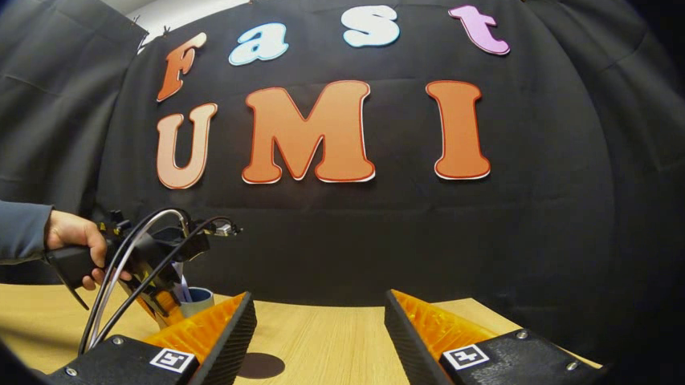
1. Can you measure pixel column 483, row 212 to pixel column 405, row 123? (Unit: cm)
32.1 cm.
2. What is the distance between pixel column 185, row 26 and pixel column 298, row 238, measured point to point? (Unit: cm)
125.9 cm.
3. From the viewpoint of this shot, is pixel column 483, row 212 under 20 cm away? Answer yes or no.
No.
